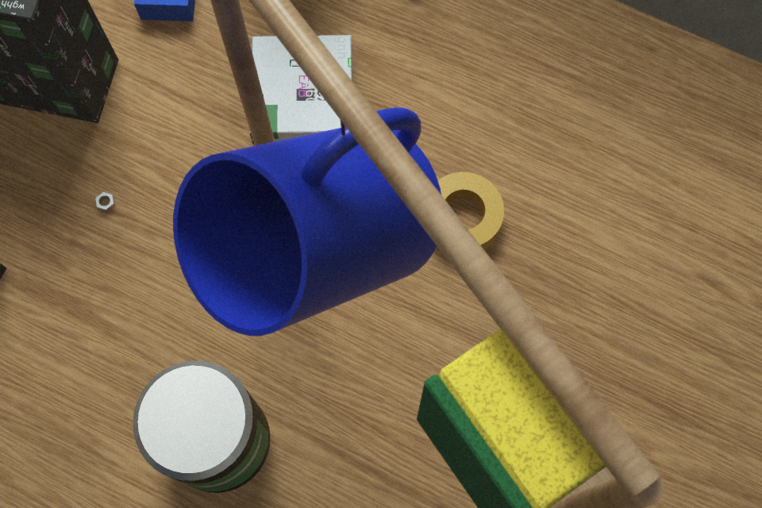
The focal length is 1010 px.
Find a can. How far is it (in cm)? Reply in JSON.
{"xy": [201, 427], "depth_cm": 62.1}
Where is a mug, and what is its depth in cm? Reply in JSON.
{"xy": [329, 215], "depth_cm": 43.6}
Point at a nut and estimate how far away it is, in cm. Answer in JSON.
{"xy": [101, 198], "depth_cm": 78.0}
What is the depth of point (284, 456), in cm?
72.4
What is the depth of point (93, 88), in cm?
77.6
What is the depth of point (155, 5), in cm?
80.8
